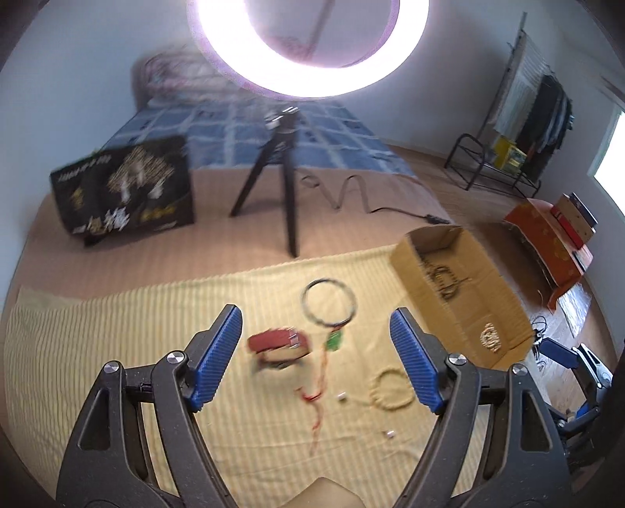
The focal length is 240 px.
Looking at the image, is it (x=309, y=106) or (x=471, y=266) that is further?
(x=309, y=106)

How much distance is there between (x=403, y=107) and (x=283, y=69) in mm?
1749

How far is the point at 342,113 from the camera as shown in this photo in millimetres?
1026

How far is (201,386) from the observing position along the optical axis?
0.064m

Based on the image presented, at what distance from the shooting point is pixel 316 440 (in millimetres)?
187

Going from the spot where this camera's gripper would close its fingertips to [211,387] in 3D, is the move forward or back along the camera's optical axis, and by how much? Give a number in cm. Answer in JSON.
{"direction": "back", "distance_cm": 5.9}

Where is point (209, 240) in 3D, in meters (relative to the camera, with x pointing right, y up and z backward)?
(-0.156, 0.010, -0.338)

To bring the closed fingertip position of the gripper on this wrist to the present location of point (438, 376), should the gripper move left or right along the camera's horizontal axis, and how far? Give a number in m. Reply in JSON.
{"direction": "right", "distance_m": 0.042}

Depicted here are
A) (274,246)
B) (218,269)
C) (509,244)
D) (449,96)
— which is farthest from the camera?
(449,96)

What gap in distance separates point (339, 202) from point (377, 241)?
11.1 centimetres

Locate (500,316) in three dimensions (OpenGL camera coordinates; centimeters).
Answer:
(33.2, -12.4, -31.7)

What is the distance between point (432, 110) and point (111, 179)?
2075 mm

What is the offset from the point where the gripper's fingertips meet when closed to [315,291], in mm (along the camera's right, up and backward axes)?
(2, -24, -183)

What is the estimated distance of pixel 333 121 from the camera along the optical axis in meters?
0.900

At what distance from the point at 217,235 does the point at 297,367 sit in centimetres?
22.6

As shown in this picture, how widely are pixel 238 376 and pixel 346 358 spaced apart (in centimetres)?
12.4

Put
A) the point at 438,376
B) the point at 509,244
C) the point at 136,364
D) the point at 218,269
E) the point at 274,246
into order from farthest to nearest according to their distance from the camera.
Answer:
the point at 509,244 → the point at 274,246 → the point at 218,269 → the point at 136,364 → the point at 438,376

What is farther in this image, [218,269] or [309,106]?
[309,106]

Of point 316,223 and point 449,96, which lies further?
point 449,96

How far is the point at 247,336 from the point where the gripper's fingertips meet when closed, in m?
0.158

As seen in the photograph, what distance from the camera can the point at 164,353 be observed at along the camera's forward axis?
0.211 metres

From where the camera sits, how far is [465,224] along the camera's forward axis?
3.899 feet

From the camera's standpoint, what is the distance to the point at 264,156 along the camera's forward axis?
0.992ft

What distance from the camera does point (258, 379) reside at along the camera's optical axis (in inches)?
8.73

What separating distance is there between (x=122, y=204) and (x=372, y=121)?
174.1 cm

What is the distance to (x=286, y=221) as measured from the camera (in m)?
0.336

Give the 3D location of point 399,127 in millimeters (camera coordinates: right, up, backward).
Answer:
(679, 943, -1660)
